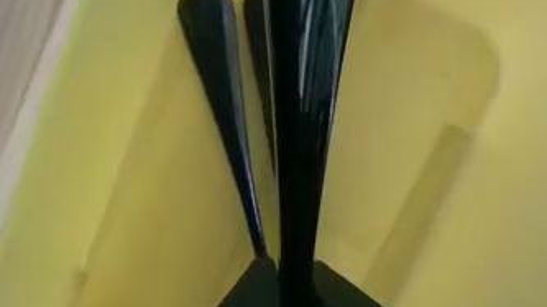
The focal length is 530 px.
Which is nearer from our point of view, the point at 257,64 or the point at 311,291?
the point at 311,291

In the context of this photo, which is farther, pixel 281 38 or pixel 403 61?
pixel 403 61

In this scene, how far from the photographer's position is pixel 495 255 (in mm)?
192

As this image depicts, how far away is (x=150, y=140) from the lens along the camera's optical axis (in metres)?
0.178

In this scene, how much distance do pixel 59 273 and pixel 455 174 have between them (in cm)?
14.2

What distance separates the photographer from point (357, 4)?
178 millimetres

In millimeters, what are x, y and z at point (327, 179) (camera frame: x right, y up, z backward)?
(18, -9, -184)

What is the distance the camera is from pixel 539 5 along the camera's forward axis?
7.22 inches

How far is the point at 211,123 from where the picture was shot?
17.9cm

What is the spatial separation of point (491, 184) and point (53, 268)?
0.511ft

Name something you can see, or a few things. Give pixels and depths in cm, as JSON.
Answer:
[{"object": "black utensil", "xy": [303, 36], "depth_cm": 8.3}]

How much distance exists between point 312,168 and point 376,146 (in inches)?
3.93

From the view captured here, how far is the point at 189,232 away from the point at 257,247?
24 mm

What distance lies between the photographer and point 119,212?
0.180 metres

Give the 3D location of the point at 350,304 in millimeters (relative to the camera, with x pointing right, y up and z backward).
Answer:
(12, -24, -82)

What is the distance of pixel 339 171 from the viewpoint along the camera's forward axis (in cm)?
18.4

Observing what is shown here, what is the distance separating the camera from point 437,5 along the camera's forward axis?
0.181 meters
